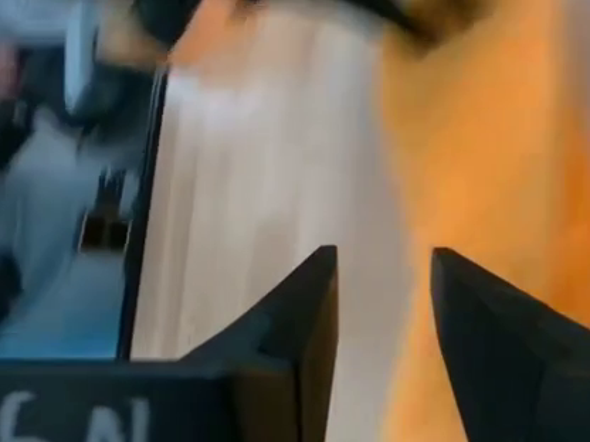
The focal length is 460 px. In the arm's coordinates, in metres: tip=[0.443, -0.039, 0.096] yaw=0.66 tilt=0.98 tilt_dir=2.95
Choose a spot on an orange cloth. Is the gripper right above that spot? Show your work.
Orange cloth: at (497, 166)
Going straight down, the gripper lands at: (543, 310)
Error right in the image: about -0.006 m
Error up in the image: about 0.057 m
Image right, in the arm's axes = (cos(yaw), sin(yaw)) = (cos(0.66), sin(0.66)) = (0.790, 0.613)
Image up, in the arm's axes = (-sin(yaw), cos(yaw)) = (-0.613, 0.790)
Move = error right * image right + error up * image up = -0.006 * (0.790, 0.613) + 0.057 * (-0.613, 0.790) = (-0.040, 0.041) m
Target = tip + move = (0.443, -0.039) + (-0.040, 0.041) = (0.403, 0.002) m
Length of the move = sqrt((-0.040)^2 + 0.041^2) = 0.057 m
Lined up (within 0.02 m)? 0.057 >= 0.02, so no
